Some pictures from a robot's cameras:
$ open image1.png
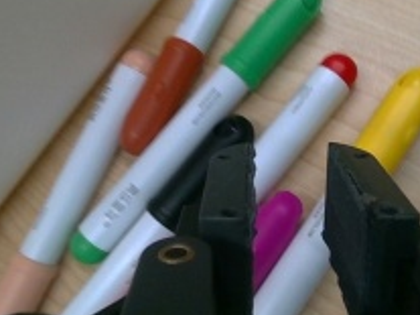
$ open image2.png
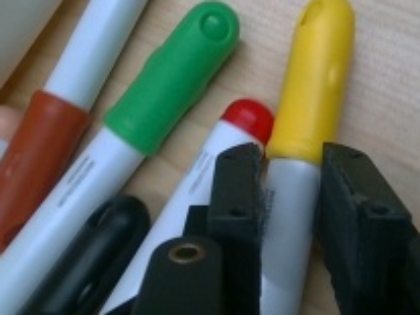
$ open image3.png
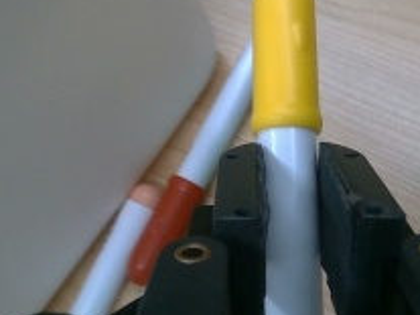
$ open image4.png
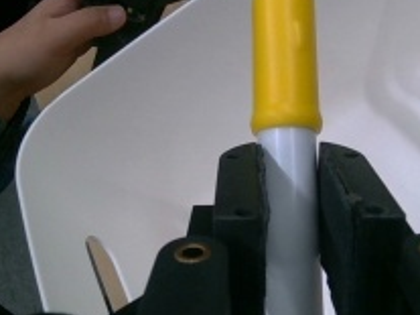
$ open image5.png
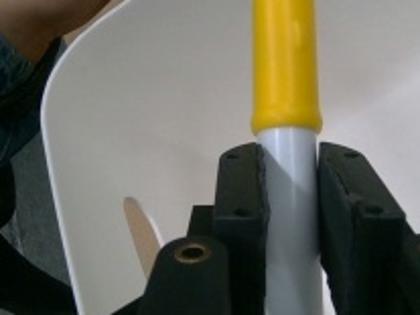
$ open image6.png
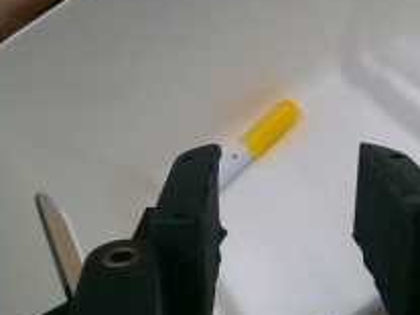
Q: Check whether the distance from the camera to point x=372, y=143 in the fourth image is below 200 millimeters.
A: no
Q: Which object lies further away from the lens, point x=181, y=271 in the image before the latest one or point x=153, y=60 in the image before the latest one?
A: Point x=153, y=60 in the image before the latest one sits farther back.
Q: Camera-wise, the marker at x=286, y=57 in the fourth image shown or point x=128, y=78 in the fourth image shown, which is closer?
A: The marker at x=286, y=57 in the fourth image shown is in front.
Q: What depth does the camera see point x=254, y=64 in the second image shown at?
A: Maybe 130 millimeters.
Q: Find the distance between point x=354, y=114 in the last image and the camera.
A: Roughly 289 millimeters.
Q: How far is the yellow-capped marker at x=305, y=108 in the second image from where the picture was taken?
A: Somewhere near 89 millimeters.
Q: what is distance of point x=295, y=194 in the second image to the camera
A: The camera is 88 millimeters from point x=295, y=194 in the second image.
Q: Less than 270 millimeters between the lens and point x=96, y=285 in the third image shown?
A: yes
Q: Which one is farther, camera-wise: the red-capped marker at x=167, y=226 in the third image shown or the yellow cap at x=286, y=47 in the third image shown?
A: That's the red-capped marker.
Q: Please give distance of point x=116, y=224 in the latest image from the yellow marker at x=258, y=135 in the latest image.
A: 105 millimeters or so.
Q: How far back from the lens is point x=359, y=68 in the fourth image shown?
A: Roughly 298 millimeters.
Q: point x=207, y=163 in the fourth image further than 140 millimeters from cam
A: yes
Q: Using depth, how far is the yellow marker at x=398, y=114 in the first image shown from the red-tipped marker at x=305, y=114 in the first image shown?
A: About 31 millimeters apart.
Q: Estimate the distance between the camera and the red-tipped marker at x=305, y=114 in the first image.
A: The depth is 151 millimeters.
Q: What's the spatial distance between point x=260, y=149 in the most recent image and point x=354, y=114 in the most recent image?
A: 67 millimeters or so.
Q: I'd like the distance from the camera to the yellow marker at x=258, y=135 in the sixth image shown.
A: Approximately 291 millimeters.
